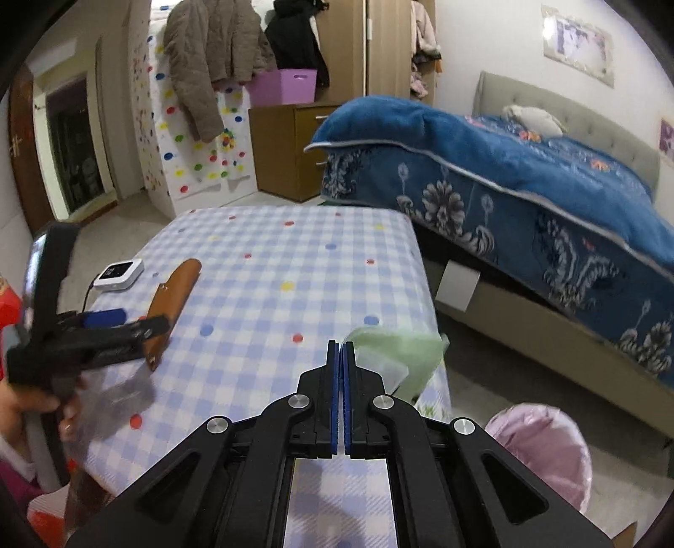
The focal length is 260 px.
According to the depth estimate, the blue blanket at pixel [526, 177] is 13 inches from the camera.
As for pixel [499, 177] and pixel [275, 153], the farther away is pixel [275, 153].
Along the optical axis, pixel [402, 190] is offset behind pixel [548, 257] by 6 inches.
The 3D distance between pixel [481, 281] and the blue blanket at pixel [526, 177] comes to 10 inches.
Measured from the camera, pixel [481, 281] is 20 inches away.
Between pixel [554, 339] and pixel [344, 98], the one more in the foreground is pixel [554, 339].
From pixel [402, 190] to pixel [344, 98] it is 48 inches.
